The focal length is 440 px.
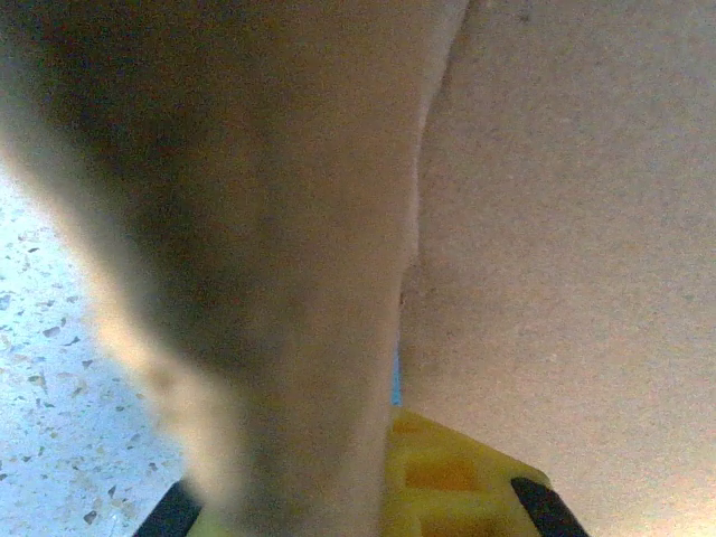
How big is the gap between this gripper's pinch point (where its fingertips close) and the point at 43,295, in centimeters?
9.4

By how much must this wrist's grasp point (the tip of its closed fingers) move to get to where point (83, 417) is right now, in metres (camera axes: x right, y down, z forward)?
(-0.074, 0.005, 0.021)

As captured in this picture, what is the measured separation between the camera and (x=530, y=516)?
0.176 feet

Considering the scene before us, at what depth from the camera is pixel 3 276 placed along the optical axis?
11.4 centimetres

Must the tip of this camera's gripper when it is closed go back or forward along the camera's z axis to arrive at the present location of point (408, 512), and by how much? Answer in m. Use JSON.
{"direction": "back", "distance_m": 0.037}

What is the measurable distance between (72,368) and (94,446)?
21 mm

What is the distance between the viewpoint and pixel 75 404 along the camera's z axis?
11.4 centimetres

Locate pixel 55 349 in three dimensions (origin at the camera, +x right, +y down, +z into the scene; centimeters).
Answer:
(-8.1, 2.2, 11.5)

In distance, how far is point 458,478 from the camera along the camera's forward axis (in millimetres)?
68

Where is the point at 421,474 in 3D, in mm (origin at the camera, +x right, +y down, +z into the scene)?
(10, 34, 71)

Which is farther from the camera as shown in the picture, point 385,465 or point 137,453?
point 137,453

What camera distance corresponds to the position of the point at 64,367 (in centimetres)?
11.5

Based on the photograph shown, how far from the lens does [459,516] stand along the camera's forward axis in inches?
2.28

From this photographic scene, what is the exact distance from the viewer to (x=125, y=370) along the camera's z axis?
0.120m

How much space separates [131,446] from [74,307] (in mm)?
41

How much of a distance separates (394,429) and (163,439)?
0.075 m

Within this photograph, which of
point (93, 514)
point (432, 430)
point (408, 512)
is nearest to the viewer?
point (408, 512)

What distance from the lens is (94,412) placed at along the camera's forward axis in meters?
0.115

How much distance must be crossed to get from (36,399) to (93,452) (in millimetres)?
20

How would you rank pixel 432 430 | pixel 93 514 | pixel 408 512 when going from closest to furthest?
pixel 408 512 → pixel 432 430 → pixel 93 514

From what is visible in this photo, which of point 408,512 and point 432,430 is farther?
point 432,430

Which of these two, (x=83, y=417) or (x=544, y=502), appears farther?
(x=83, y=417)

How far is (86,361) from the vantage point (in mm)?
117

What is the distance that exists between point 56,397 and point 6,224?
0.161 ft

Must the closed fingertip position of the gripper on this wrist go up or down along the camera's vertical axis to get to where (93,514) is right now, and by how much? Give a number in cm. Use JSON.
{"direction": "down", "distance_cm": 2.9}

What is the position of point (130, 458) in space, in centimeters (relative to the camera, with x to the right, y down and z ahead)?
(-6.1, 5.1, 11.6)

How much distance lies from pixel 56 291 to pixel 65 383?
0.082ft
